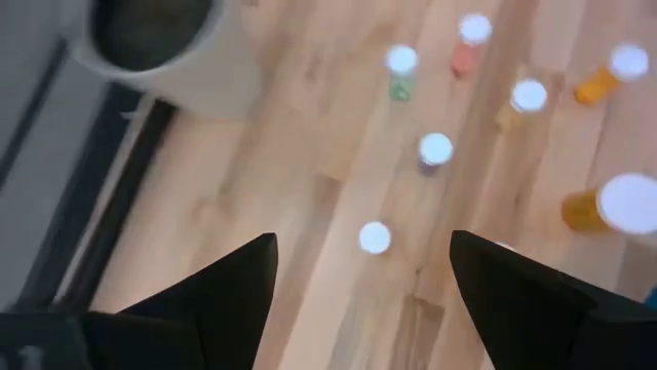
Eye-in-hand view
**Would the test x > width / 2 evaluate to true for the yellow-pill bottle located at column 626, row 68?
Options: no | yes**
yes

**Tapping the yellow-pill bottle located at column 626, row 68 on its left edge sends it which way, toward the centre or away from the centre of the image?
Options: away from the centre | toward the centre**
away from the centre

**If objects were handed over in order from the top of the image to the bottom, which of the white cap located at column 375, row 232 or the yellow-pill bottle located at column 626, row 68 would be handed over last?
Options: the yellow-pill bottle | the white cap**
the white cap

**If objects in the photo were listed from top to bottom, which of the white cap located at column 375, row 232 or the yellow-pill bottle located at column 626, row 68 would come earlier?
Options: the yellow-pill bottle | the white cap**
the yellow-pill bottle

